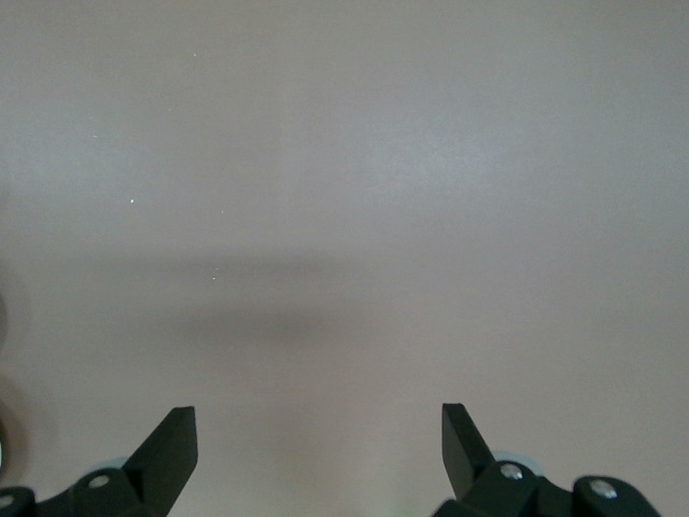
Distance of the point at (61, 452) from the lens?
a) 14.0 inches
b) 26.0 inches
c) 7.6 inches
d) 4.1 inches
b)
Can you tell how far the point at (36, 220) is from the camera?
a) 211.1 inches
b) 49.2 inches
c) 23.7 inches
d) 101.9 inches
c)
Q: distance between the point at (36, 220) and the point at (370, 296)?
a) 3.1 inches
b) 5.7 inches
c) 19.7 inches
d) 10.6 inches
c)
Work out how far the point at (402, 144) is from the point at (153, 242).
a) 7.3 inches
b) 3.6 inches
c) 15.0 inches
c)
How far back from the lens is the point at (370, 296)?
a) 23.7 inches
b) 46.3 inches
a)
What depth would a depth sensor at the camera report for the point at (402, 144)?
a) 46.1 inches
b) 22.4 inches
b)
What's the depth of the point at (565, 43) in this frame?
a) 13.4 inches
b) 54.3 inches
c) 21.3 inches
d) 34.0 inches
c)
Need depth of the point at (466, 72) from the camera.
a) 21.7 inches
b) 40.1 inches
a)
